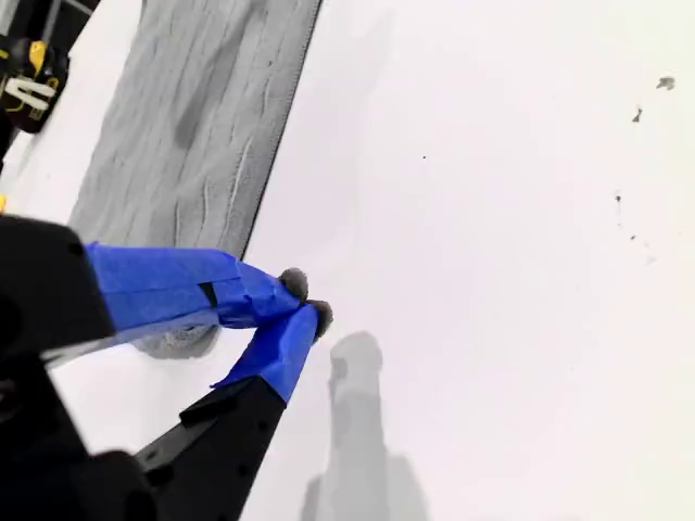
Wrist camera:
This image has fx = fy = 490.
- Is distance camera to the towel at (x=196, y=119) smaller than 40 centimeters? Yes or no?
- Yes.
